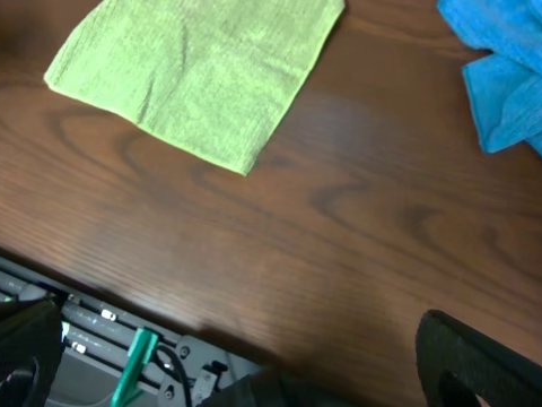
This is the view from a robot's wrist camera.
I need to point straight at the blue cloth at (x=535, y=83). How much left/right, how much up/down, in cm?

right by 30.2 and up by 2.8

How far ahead of your fingertips is the blue cloth at (x=535, y=83), counting only the way the gripper faces, in cm?

31.7

